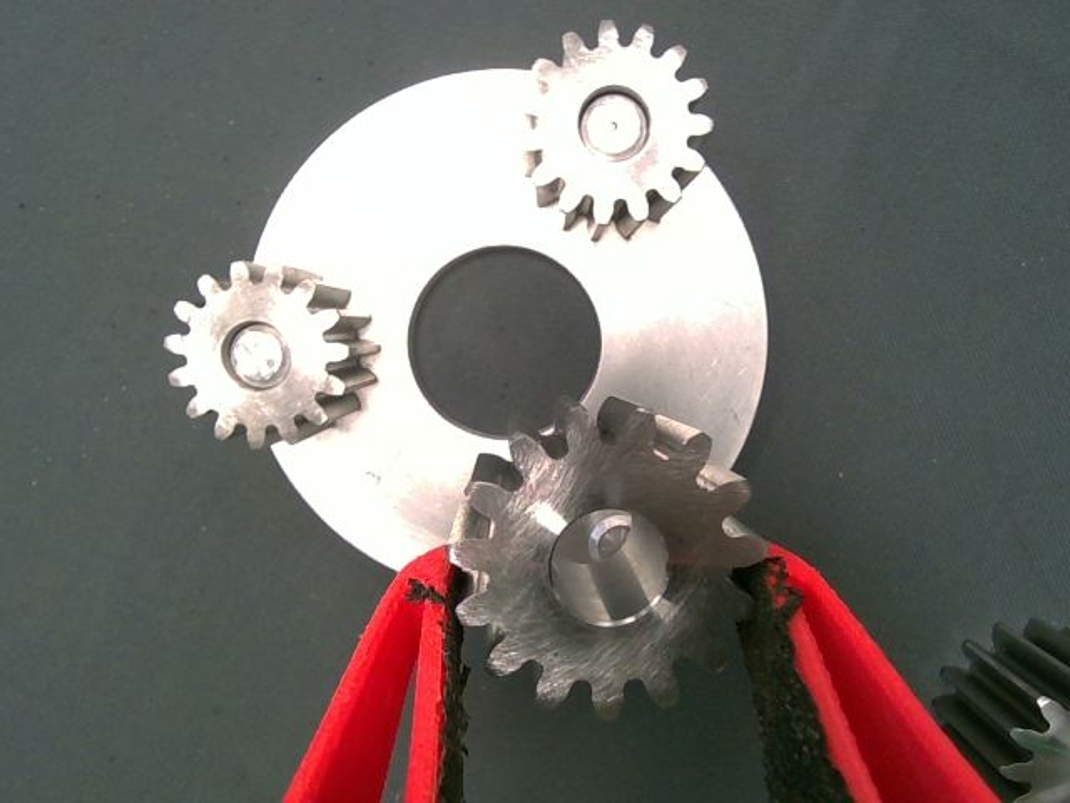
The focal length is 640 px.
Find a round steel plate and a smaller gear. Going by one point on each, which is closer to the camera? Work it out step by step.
Round steel plate: pixel (669, 317), depth ≈ 16.7 cm
Smaller gear: pixel (602, 572), depth ≈ 8.2 cm
Compare the depths: 8.2 < 16.7
Answer: smaller gear
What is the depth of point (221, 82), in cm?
16.6
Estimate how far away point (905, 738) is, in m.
0.064
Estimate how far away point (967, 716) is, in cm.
17.8
